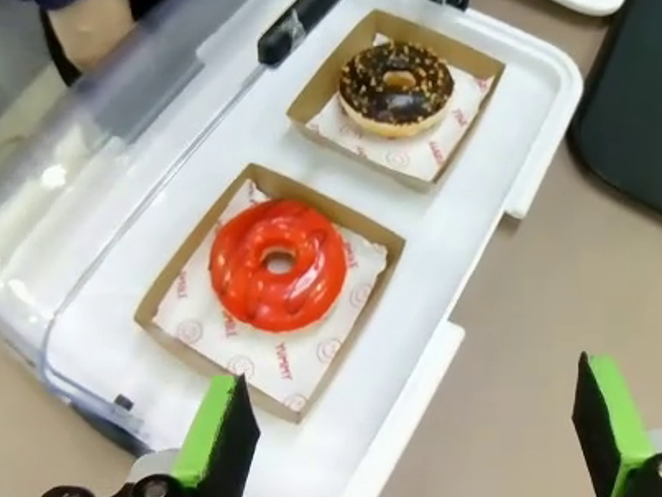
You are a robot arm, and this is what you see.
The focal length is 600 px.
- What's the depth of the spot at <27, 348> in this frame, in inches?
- I'd estimate 9.1 inches.
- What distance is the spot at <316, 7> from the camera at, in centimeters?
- The depth is 26.3 centimeters.
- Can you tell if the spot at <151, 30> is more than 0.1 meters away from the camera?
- yes
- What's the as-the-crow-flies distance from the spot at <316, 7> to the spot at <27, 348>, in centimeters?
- That's roughly 20.2 centimeters.
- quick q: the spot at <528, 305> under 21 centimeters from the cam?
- no
